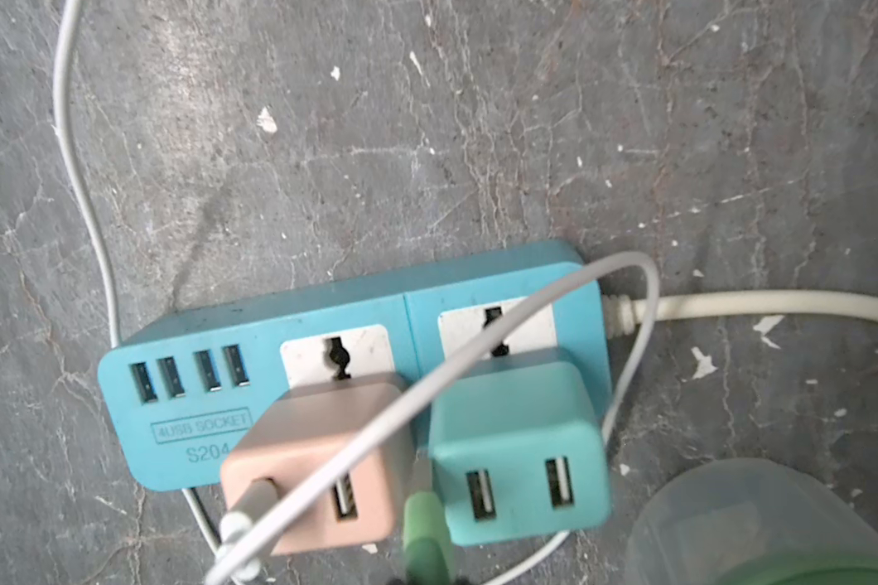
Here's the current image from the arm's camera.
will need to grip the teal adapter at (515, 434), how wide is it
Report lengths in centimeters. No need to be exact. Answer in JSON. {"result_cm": 4}
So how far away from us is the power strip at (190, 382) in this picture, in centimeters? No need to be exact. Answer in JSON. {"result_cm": 17}
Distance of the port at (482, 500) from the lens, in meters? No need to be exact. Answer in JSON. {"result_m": 0.13}
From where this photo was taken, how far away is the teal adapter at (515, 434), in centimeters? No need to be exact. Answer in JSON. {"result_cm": 12}
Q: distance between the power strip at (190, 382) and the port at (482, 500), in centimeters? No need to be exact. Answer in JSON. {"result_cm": 10}
